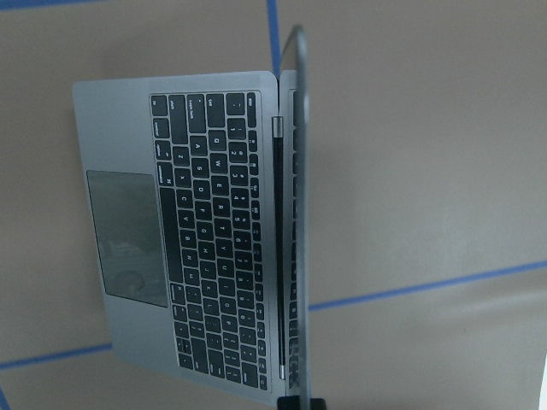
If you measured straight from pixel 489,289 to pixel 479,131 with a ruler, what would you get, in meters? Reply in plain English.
About 0.236 metres apart.
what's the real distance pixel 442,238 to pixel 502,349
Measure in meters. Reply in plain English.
About 0.238 metres, straight-line.
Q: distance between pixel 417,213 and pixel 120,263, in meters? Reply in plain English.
roughly 0.363 metres
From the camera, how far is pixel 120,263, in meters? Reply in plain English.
Pixel 120,263 sits about 0.384 metres away.
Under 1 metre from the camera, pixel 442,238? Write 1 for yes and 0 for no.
1
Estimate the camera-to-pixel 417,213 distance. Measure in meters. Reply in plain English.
Approximately 0.516 metres.
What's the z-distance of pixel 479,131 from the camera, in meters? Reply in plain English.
0.492 metres or so.
